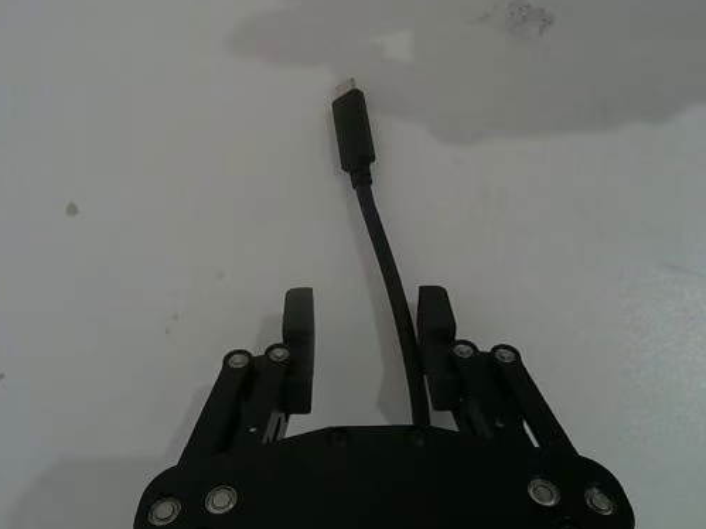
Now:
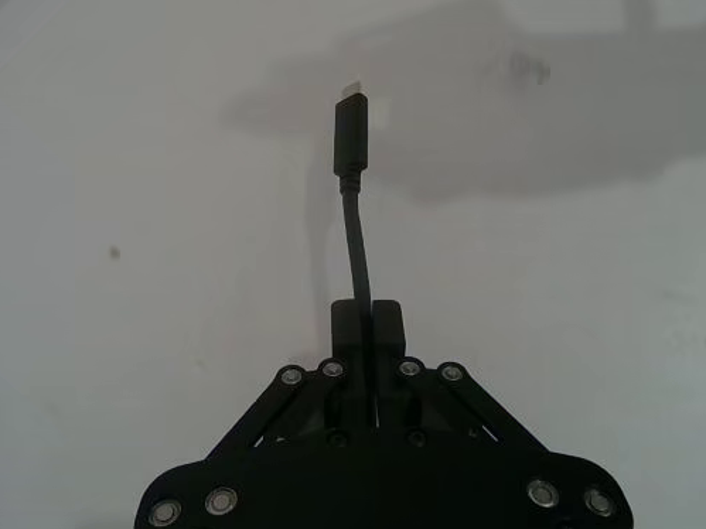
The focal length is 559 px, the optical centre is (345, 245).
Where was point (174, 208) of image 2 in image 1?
[140, 159]
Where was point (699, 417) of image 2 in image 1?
[700, 396]
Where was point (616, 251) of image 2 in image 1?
[619, 218]
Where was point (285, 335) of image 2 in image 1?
[262, 301]
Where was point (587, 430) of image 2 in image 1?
[584, 408]
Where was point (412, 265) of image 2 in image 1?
[401, 227]
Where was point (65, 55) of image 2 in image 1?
out of view
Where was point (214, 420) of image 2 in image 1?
[184, 391]
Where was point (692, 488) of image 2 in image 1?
[690, 469]
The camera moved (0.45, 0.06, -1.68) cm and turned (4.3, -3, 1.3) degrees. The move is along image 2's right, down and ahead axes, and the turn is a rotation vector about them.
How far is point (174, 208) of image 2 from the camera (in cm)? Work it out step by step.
In image 1: (140, 159)
Lens distortion: small
With the camera's turn undone = (140, 159) rotated by (-4.3, 3, -1.3) degrees = (173, 207)
Shift in x = 173 − 174 = -1 px, too small to triangulate
Estimated depth ≈ 24.1 cm
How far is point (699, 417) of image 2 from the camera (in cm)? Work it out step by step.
In image 1: (700, 396)
Lens distortion: small
With the camera's turn undone = (700, 396) rotated by (-4.3, 3, -1.3) degrees = (756, 439)
Shift in x = 756 − 699 = 57 px
Pixels from centre = 756 − 345 = 411 px
Depth = (focal length × move right − pixels from centre × move ahead) / shift = (559 × 0.45 − 411 × (-1.68)) / 57 = (251.55 − (-690.48)) / 57 = 942.03 / 57 = 16.5 cm
